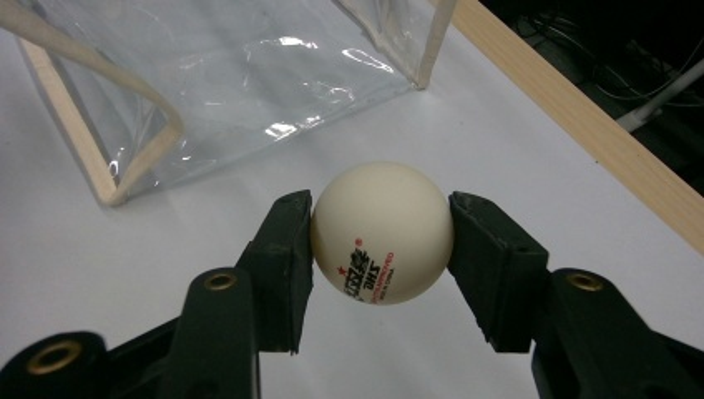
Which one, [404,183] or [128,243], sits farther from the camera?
[128,243]

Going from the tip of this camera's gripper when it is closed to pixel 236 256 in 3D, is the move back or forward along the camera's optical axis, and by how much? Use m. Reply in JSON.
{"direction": "forward", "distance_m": 0.093}

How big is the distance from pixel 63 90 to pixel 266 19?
0.164 metres

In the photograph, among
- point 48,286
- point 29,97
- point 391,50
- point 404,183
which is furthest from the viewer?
point 391,50

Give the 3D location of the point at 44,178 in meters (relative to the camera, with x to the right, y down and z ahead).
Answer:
(-0.178, -0.012, 0.207)

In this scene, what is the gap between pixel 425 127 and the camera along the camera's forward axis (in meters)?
0.282

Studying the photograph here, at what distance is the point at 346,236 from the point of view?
0.245 ft

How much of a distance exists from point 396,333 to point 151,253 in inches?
5.58

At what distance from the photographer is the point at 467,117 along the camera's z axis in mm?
296

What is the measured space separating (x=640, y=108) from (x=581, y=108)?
1.312 metres

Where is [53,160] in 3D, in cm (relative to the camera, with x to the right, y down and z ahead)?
(-17.8, -2.3, 21.4)

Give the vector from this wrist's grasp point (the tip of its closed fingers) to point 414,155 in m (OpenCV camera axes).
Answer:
(0.037, -0.039, 0.154)

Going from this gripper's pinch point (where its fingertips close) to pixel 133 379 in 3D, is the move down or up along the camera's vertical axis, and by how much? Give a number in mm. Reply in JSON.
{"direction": "down", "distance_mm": 23}

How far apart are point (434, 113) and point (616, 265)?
0.170 m

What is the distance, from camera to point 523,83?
0.362 metres

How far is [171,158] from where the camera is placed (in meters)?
0.228

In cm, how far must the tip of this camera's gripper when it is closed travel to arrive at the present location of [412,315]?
11.5

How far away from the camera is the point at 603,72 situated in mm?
1480

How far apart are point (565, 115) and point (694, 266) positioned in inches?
6.46

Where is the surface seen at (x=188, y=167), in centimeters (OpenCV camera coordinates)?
(-10.3, -2.0, 22.8)

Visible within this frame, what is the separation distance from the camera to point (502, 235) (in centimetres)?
7.3

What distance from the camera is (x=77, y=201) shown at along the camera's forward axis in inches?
8.03

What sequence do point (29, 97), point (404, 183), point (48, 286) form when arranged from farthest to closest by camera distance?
point (29, 97), point (48, 286), point (404, 183)

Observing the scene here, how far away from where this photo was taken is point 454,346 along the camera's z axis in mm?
202

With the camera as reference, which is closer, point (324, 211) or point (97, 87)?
point (324, 211)

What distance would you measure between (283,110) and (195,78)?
0.228 feet

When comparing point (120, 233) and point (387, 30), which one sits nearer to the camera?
point (120, 233)
